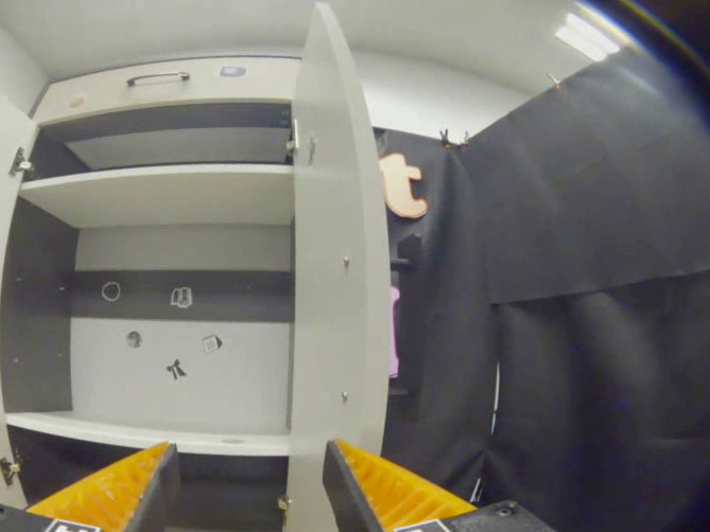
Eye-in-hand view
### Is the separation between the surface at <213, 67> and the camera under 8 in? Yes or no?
no

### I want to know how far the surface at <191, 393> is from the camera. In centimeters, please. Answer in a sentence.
Measured from the camera, the surface at <191, 393> is 61.0 cm away.

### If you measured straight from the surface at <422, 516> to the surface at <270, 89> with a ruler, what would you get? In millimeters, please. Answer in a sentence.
A straight line from the surface at <422, 516> to the surface at <270, 89> would be 626 mm long.

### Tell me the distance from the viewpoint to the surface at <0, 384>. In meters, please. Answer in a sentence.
Measured from the camera, the surface at <0, 384> is 0.278 m away.

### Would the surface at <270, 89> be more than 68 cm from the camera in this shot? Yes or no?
no

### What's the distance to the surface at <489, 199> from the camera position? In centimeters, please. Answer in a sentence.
The range from the camera to the surface at <489, 199> is 117.8 cm.

